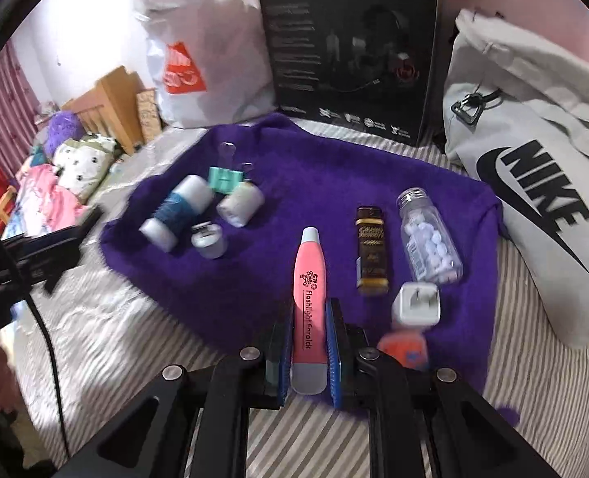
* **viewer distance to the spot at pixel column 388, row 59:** 8.1 in.
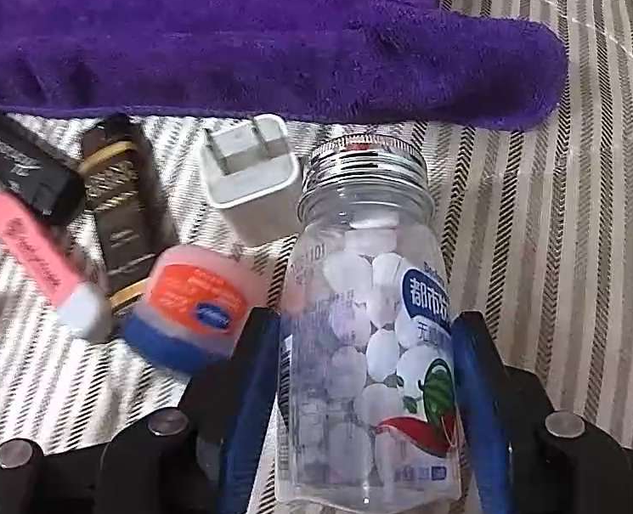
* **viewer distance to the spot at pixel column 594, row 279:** 5.4 in.
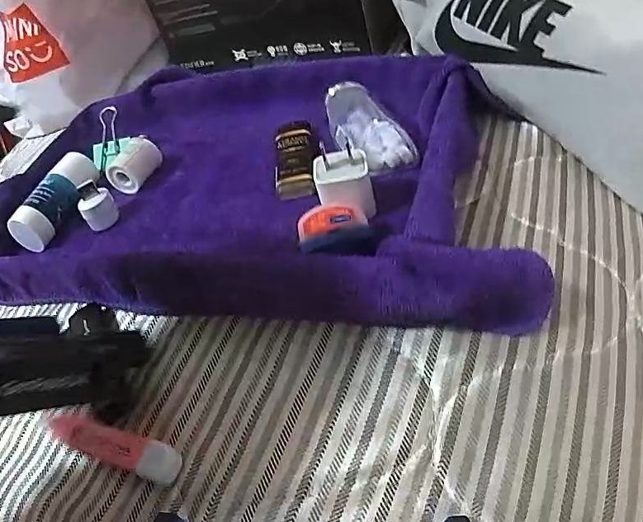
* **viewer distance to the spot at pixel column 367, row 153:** 10.9 in.
